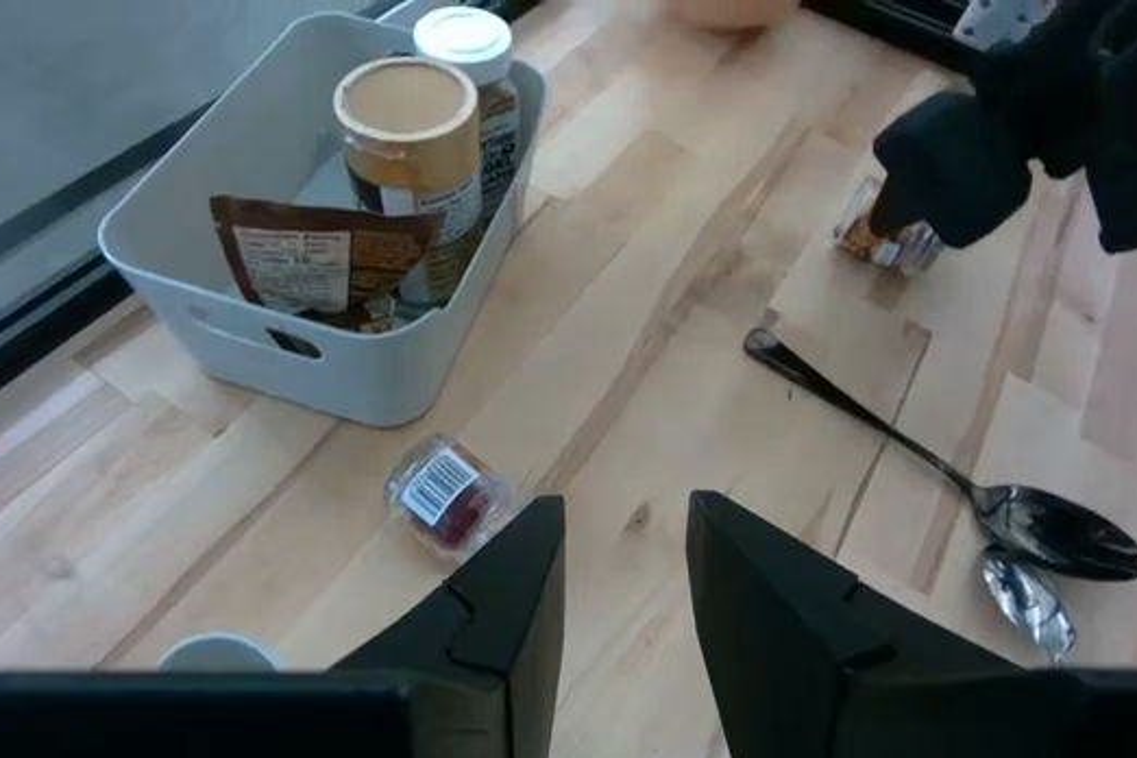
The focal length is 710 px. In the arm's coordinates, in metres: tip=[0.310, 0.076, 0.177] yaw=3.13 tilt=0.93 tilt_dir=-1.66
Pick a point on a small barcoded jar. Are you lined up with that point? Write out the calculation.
Small barcoded jar: at (443, 491)
Where the gripper would land, going straight down: (540, 721)
Error right in the image ≈ -0.043 m
Error up in the image ≈ 0.077 m
Image right, in the arm's axes = (cos(yaw), sin(yaw)) = (cos(3.13), sin(3.13)) = (-1.000, 0.012)
Image up, in the arm's axes = (-sin(yaw), cos(yaw)) = (-0.012, -1.000)
Move = error right * image right + error up * image up = -0.043 * (-1.000, 0.012) + 0.077 * (-0.012, -1.000) = (0.042, -0.078) m
Target = tip + move = (0.310, 0.076) + (0.042, -0.078) = (0.352, -0.002) m
Distance to move = sqrt(0.042^2 + (-0.078)^2) = 0.089 m
Lined up (within 0.02 m)? 0.089 >= 0.02, so no
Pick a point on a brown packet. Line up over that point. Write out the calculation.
Brown packet: at (323, 260)
Where the gripper would land, going straight down: (540, 721)
Error right in the image ≈ -0.093 m
Error up in the image ≈ 0.148 m
Image right, in the arm's axes = (cos(yaw), sin(yaw)) = (cos(3.13), sin(3.13)) = (-1.000, 0.012)
Image up, in the arm's axes = (-sin(yaw), cos(yaw)) = (-0.012, -1.000)
Move = error right * image right + error up * image up = -0.093 * (-1.000, 0.012) + 0.148 * (-0.012, -1.000) = (0.091, -0.149) m
Target = tip + move = (0.310, 0.076) + (0.091, -0.149) = (0.401, -0.073) m
Distance to move = sqrt(0.091^2 + (-0.149)^2) = 0.175 m
Lined up before moving (within 0.02 m)? 0.175 >= 0.02, so no
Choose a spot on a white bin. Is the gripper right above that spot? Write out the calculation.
White bin: at (260, 149)
Where the gripper would land, going straight down: (540, 721)
Error right in the image ≈ -0.153 m
Error up in the image ≈ 0.258 m
Image right, in the arm's axes = (cos(yaw), sin(yaw)) = (cos(3.13), sin(3.13)) = (-1.000, 0.012)
Image up, in the arm's axes = (-sin(yaw), cos(yaw)) = (-0.012, -1.000)
Move = error right * image right + error up * image up = -0.153 * (-1.000, 0.012) + 0.258 * (-0.012, -1.000) = (0.150, -0.260) m
Target = tip + move = (0.310, 0.076) + (0.150, -0.260) = (0.460, -0.184) m
Distance to move = sqrt(0.150^2 + (-0.260)^2) = 0.300 m
Lined up (within 0.02 m)? 0.300 >= 0.02, so no
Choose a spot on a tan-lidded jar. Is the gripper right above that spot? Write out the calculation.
Tan-lidded jar: at (406, 96)
Where the gripper would land, going straight down: (540, 721)
Error right in the image ≈ -0.068 m
Error up in the image ≈ 0.216 m
Image right, in the arm's axes = (cos(yaw), sin(yaw)) = (cos(3.13), sin(3.13)) = (-1.000, 0.012)
Image up, in the arm's axes = (-sin(yaw), cos(yaw)) = (-0.012, -1.000)
Move = error right * image right + error up * image up = -0.068 * (-1.000, 0.012) + 0.216 * (-0.012, -1.000) = (0.065, -0.217) m
Target = tip + move = (0.310, 0.076) + (0.065, -0.217) = (0.375, -0.141) m
Distance to move = sqrt(0.065^2 + (-0.217)^2) = 0.227 m
Lined up (within 0.02 m)? 0.227 >= 0.02, so no
